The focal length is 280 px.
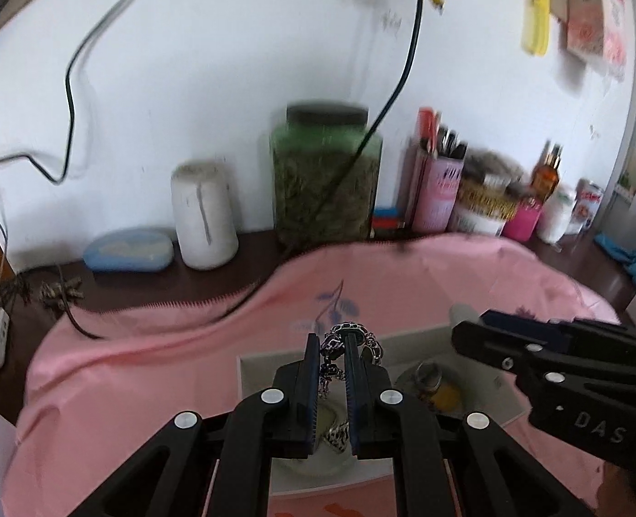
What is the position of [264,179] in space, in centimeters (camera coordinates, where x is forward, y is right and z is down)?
(34.5, -6.8, -10.0)

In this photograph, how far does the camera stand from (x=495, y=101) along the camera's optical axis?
320 millimetres

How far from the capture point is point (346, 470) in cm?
15.1

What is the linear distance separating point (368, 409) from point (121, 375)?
0.764 ft

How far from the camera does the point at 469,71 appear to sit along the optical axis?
0.288 metres

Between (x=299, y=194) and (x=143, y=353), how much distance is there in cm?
22.0

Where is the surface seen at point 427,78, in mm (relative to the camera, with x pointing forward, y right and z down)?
(294, 139, -238)

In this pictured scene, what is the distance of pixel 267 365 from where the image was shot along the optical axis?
7.21 inches

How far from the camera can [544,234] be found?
15.60 inches

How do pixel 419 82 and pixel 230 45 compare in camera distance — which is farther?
pixel 419 82

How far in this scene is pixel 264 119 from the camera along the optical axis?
297mm

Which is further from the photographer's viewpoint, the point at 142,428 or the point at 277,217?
the point at 277,217

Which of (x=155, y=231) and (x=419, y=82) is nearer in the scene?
(x=419, y=82)

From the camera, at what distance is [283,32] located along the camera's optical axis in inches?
9.26

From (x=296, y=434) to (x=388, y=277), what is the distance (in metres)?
0.255

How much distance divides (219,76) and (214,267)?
0.224 metres

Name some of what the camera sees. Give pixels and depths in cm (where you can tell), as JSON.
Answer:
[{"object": "silver chain", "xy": [338, 349]}, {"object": "grey-white tray", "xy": [257, 368], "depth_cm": 18.3}]

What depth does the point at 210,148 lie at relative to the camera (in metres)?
0.304
